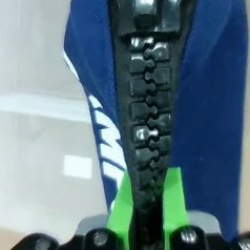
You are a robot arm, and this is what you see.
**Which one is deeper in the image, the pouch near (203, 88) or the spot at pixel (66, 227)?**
The spot at pixel (66, 227).

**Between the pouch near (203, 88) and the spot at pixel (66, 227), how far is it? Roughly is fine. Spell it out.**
Five hundred fifty-five millimetres.

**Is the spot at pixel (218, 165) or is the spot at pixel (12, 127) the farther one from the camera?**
The spot at pixel (12, 127).

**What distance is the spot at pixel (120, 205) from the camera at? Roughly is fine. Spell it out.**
One hundred twenty-five millimetres.

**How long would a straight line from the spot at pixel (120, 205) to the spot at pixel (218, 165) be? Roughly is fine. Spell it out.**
Fifty millimetres.

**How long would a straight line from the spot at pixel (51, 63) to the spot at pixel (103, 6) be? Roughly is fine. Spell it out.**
Five hundred eighteen millimetres.

